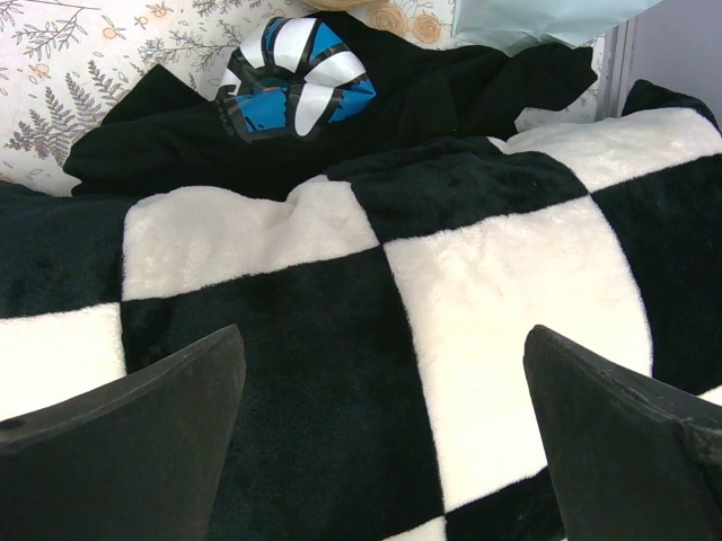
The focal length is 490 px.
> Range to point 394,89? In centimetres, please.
40.8 centimetres
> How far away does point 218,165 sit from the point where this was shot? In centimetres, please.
34.3 centimetres
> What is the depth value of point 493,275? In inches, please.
10.9 inches
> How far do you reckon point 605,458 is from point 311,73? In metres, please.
0.352 metres
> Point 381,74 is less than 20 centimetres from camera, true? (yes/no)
no
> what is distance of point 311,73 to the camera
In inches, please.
14.8 inches
